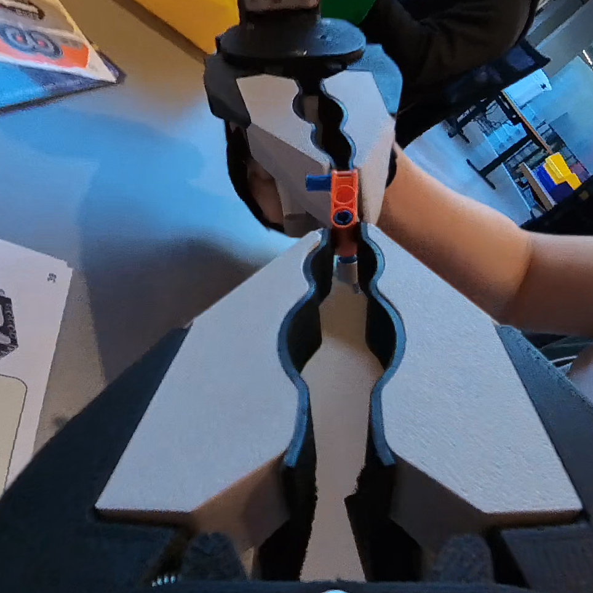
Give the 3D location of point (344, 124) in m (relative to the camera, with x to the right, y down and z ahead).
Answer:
(0.021, -0.070, 0.197)

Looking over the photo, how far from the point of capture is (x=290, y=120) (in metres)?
0.196

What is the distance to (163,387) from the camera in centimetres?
8.6

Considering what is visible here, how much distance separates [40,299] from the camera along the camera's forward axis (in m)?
0.208

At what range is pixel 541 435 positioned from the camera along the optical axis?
0.071 m

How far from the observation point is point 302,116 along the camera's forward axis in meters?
0.208

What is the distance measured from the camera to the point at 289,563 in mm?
214

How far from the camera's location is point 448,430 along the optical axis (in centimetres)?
7.3

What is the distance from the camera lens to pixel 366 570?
9.26 inches

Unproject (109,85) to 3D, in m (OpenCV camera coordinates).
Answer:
(-0.114, -0.133, 0.322)

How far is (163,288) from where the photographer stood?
0.837 ft

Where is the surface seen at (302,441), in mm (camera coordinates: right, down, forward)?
(2, 21, 75)
